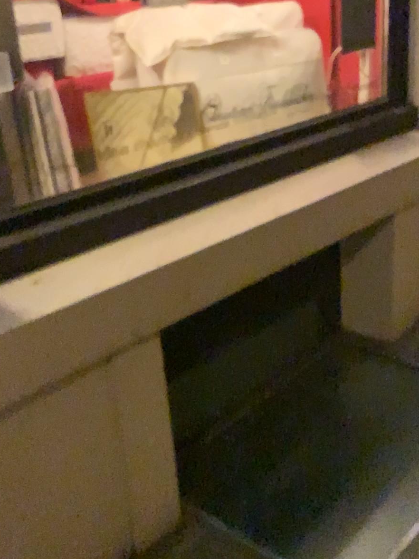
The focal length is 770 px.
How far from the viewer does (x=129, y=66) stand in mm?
2544

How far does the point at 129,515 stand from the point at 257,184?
36.8 inches

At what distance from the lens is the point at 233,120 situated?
2405 millimetres

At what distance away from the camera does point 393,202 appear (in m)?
2.32

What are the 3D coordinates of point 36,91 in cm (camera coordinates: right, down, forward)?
(-42, -46, 191)

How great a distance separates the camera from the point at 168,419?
2130 mm

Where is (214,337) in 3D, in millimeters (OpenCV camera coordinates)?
(16, 167, 2207)

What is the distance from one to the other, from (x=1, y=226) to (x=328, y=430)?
1.09 m

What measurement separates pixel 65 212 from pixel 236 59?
3.15 ft

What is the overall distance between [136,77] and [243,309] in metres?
0.85

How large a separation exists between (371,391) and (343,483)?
437 millimetres

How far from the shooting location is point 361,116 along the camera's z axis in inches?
98.8

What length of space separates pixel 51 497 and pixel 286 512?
622 millimetres

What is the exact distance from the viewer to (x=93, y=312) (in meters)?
1.52

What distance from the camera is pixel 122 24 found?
2517 millimetres

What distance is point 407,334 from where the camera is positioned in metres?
2.59

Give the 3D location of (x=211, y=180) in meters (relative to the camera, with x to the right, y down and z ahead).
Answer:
(0.01, -0.26, 2.02)

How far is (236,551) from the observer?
1.81 metres
